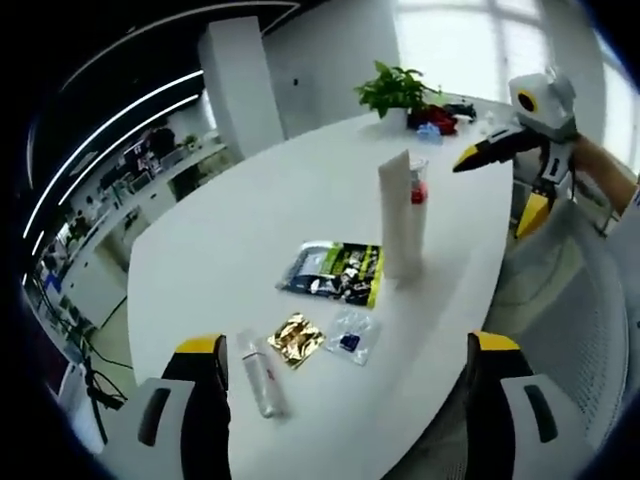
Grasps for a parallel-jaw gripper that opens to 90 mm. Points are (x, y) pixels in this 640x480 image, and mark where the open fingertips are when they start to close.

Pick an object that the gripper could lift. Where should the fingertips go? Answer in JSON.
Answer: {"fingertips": [[247, 378], [277, 365]]}

